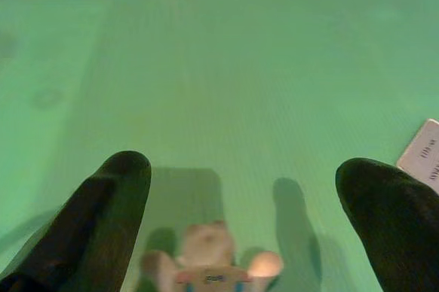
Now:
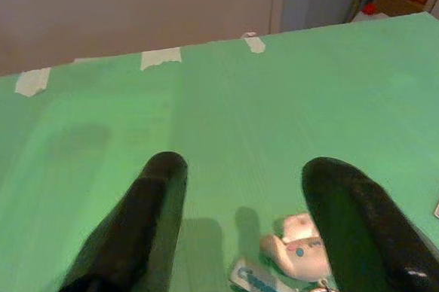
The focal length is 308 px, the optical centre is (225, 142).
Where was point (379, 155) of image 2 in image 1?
[344, 94]
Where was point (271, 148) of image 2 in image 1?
[215, 77]
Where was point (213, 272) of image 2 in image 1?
hidden
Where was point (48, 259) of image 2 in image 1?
out of view
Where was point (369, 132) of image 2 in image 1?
[336, 67]
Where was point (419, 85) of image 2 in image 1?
[403, 21]
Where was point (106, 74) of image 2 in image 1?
out of view
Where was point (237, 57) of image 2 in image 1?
out of view
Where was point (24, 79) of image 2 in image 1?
out of view
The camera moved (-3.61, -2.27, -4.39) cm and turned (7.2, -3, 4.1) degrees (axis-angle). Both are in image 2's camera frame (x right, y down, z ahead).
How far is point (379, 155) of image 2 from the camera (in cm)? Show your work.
Same point in image 1: (344, 94)
Lens distortion: small
Without the rotation = (344, 94) rotated by (-7.2, 3, -4.1) degrees = (359, 123)
Disparity in y = 123 - 155 = -32 px
Pixels from centre = 123 - 142 = -19 px
Depth = (focal length * move down - pixels from centre * move ahead) / disparity = (308 * (-2.27) - (-19) * (-4.39)) / (-32) = (-699.16 - 83.41) / (-32) = -782.57 / (-32) = 24.5 cm
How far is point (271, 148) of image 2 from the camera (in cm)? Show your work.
Same point in image 1: (215, 77)
Lens distortion: small
Without the rotation = (215, 77) rotated by (-7.2, 3, -4.1) degrees = (228, 117)
Disparity in x = 228 - 271 = -43 px
Pixels from centre = 228 - 225 = 3 px
Depth = (focal length * move right - pixels from centre * move ahead) / disparity = (308 * (-3.61) - 3 * (-4.39)) / (-43) = (-1111.88 - (-13.17)) / (-43) = -1098.71 / (-43) = 25.6 cm
